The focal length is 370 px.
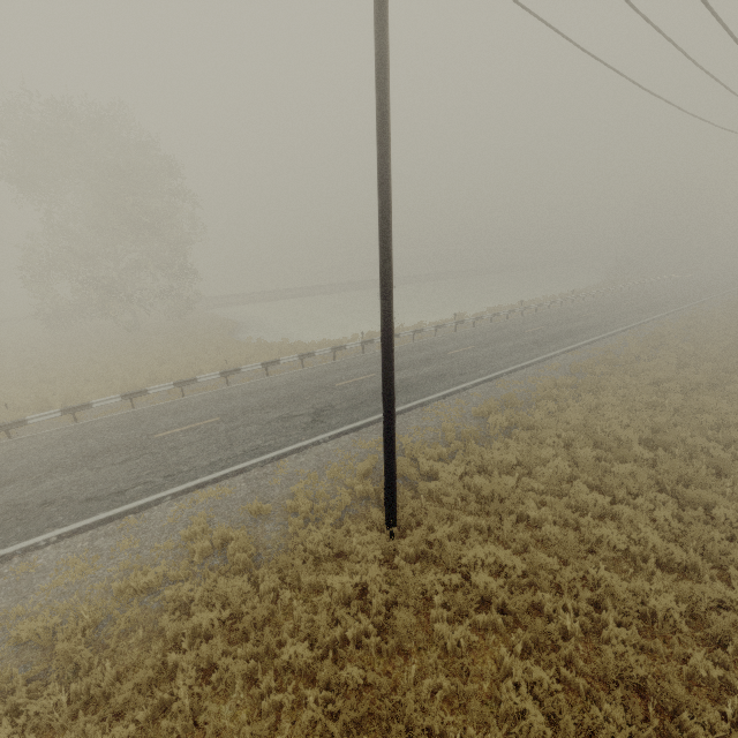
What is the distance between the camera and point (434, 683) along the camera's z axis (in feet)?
18.6

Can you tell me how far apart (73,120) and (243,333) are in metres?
18.0

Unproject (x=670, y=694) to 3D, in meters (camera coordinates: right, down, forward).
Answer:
(4.27, 4.61, 5.23)

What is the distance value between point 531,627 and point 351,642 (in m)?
3.06

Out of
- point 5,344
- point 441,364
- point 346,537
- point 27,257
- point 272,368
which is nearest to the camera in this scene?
point 346,537

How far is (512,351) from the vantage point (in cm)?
2100

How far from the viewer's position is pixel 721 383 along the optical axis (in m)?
15.6

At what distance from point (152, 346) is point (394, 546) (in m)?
23.8

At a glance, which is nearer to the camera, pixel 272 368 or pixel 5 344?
pixel 272 368

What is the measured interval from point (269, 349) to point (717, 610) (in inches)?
903

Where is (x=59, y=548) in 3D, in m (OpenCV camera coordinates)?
(-7.19, 4.16, 8.57)

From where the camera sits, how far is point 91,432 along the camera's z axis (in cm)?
1361

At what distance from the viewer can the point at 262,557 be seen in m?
8.16

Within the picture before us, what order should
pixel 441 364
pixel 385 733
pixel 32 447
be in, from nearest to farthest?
pixel 385 733 → pixel 32 447 → pixel 441 364

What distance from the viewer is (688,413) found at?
13.2m

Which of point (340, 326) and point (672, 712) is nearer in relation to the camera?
point (672, 712)

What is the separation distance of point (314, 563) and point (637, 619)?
20.1 ft

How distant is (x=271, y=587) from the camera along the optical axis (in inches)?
290

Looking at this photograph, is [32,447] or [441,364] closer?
[32,447]

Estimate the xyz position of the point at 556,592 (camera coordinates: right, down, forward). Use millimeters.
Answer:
(3588, 4273, 7066)
